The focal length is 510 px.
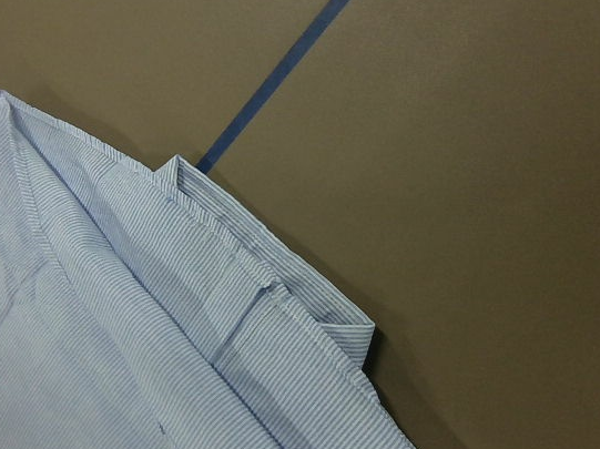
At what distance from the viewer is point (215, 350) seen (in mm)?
293

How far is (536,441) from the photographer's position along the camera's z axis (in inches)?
9.55

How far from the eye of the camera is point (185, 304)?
0.999 ft

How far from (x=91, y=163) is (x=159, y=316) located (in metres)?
0.12

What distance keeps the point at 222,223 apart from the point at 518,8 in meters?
0.20

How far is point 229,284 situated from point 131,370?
0.08 metres

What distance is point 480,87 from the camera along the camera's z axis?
0.858ft

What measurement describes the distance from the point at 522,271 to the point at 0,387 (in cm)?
37.3

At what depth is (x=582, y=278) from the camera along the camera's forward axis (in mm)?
239

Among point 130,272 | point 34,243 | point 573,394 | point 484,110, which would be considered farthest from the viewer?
point 34,243

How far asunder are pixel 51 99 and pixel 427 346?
325mm

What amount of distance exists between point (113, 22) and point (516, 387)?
348 millimetres

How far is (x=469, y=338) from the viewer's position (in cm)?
25.7

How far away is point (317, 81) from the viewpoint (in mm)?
297

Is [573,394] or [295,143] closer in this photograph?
[573,394]

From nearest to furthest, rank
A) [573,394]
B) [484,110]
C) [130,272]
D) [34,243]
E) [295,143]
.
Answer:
[573,394] < [484,110] < [295,143] < [130,272] < [34,243]

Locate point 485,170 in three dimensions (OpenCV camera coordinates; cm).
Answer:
(9.3, -2.7, 25.9)

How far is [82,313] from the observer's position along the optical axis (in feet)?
1.15

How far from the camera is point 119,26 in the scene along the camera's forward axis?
0.36 m

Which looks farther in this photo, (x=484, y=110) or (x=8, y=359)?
(x=8, y=359)

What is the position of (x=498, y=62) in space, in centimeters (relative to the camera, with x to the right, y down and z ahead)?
(10.0, -8.2, 25.9)

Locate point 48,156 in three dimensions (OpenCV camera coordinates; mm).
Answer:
(-181, -49, 365)

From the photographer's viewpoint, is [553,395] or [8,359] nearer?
[553,395]
